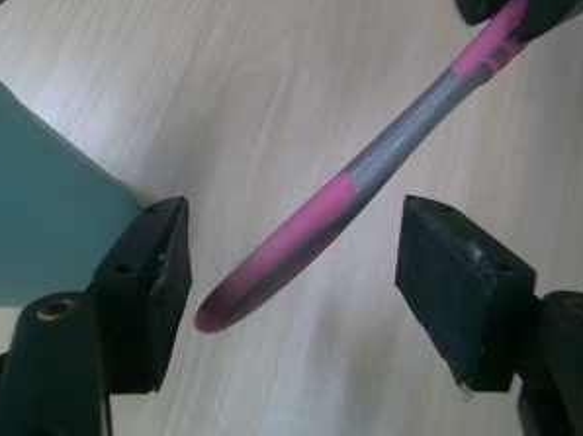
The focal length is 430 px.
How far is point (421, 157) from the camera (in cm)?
17.2
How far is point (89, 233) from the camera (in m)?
0.171
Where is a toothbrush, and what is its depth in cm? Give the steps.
Pixel: (313, 225)
Opposite edges: (205, 331), (522, 20)
Apparent size = √((522 - 205)² + (331 - 20)²) = 444 px
Real size ≈ 9.4 cm
Distance = focal length · real size / apparent size = 430 · 9.4 / 444 = 9.1 cm
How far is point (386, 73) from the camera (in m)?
0.193
